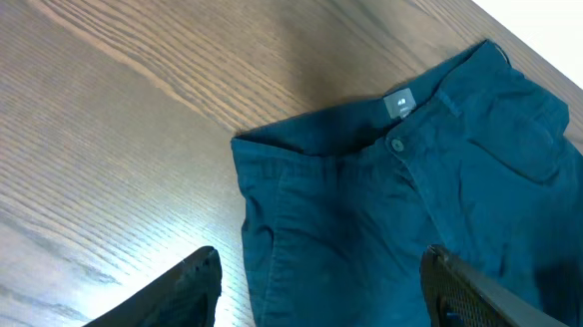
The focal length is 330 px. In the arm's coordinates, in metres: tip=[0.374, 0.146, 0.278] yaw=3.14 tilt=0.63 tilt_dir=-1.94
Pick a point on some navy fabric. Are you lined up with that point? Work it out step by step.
Navy fabric: at (369, 185)
Spot straight below the gripper: (256, 207)
Offset right in the picture ≈ 0.136 m
Offset up in the picture ≈ 0.027 m
Picture right, in the arm's axes = (cos(yaw), sin(yaw)) = (cos(3.14), sin(3.14)) = (-1.000, 0.002)
Picture up, in the arm's axes = (-sin(yaw), cos(yaw)) = (-0.002, -1.000)
Move = offset right × picture right + offset up × picture up = 0.136 × (-1.000, 0.002) + 0.027 × (-0.002, -1.000) = (-0.136, -0.027) m
Target = tip + move = (0.374, 0.146) + (-0.136, -0.027) = (0.238, 0.119) m
Length of the move = √((-0.136)² + (-0.027)²) = 0.139 m
Lined up (within 0.02 m)? 0.139 ≥ 0.02, so no
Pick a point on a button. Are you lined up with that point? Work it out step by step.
Button: at (395, 143)
Spot straight below the gripper: (256, 207)
Offset right in the picture ≈ 0.169 m
Offset up in the picture ≈ 0.081 m
Picture right, in the arm's axes = (cos(yaw), sin(yaw)) = (cos(3.14), sin(3.14)) = (-1.000, 0.002)
Picture up, in the arm's axes = (-sin(yaw), cos(yaw)) = (-0.002, -1.000)
Move = offset right × picture right + offset up × picture up = 0.169 × (-1.000, 0.002) + 0.081 × (-0.002, -1.000) = (-0.169, -0.081) m
Target = tip + move = (0.374, 0.146) + (-0.169, -0.081) = (0.205, 0.065) m
Length of the move = √((-0.169)² + (-0.081)²) = 0.187 m
Lined up (within 0.02 m)? 0.187 ≥ 0.02, so no
